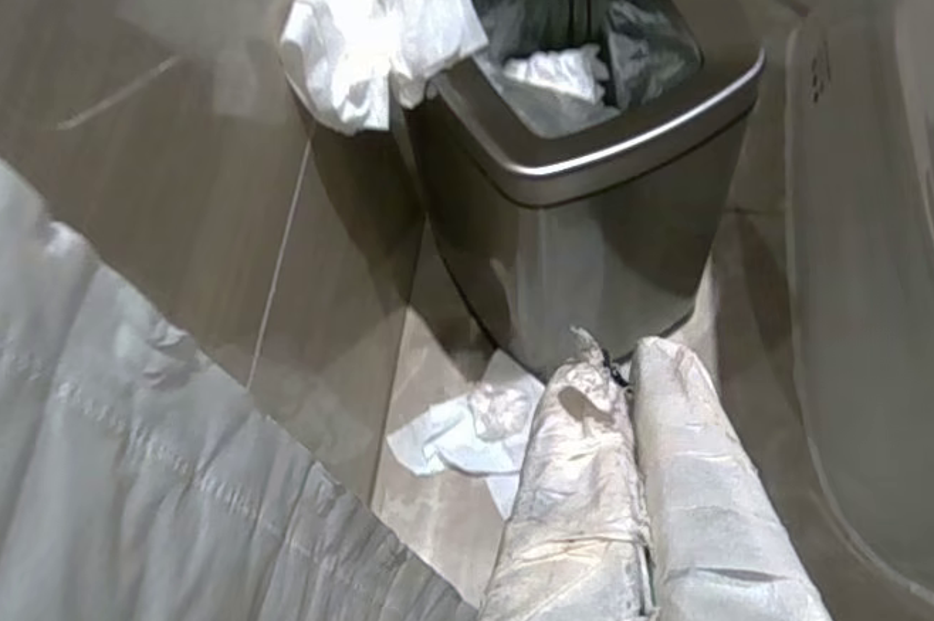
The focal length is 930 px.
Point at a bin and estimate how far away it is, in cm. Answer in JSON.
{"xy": [575, 192], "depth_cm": 51.3}
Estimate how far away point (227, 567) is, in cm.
23.0
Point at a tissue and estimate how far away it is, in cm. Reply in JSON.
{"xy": [381, 26], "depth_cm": 51.3}
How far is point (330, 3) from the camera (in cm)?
50.6
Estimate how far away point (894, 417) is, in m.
0.65
